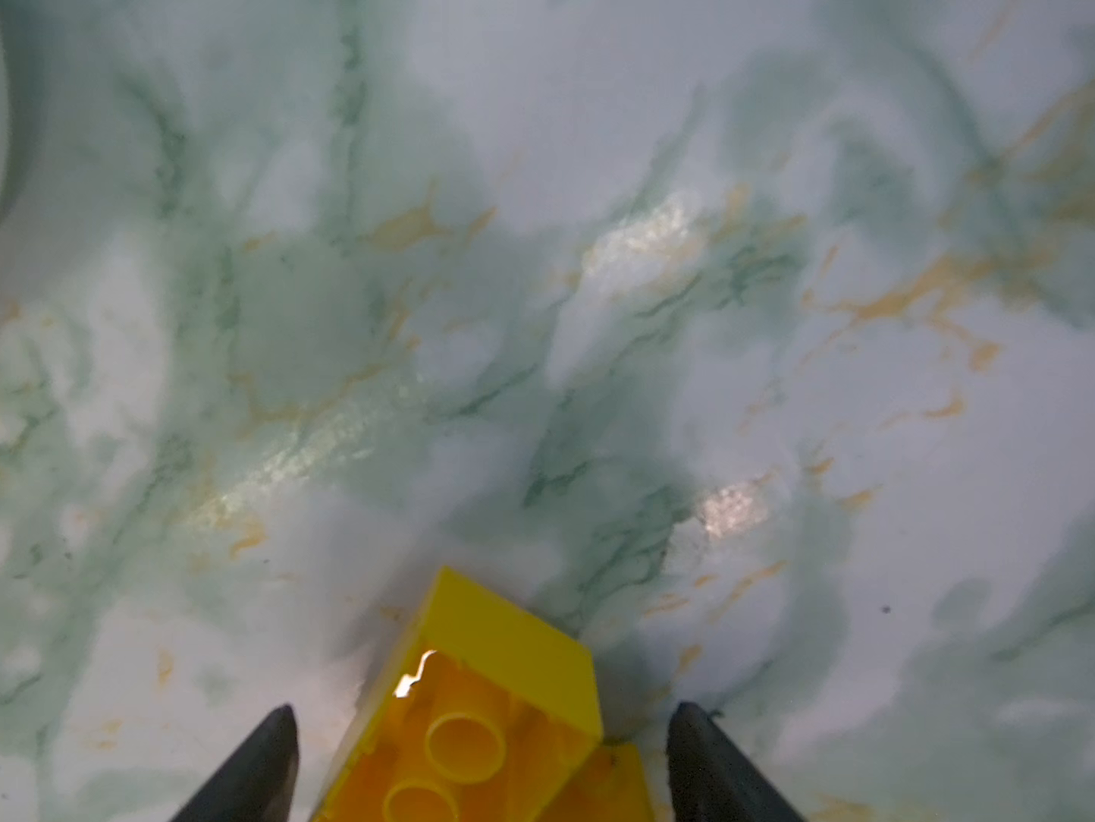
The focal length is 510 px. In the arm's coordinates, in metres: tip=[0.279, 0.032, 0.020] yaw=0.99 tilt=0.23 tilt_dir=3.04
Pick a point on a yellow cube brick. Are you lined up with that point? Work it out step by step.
Yellow cube brick: pixel (478, 722)
Going straight down, the gripper lands at: (474, 735)
Error right in the picture: about 0.002 m
Error up in the picture: about 0.013 m
Picture right, in the arm's axes = (cos(yaw), sin(yaw)) = (cos(0.99), sin(0.99)) = (0.549, 0.836)
Picture up, in the arm's axes = (-sin(yaw), cos(yaw)) = (-0.836, 0.549)
Move = error right * picture right + error up * picture up = 0.002 * (0.549, 0.836) + 0.013 * (-0.836, 0.549) = (-0.010, 0.009) m
Goal = tip + move = (0.279, 0.032) + (-0.010, 0.009) = (0.269, 0.041) m
Length of the move = sqrt((-0.010)^2 + 0.009^2) = 0.013 m
Lined up (within 0.02 m)? 0.013 < 0.02, so yes
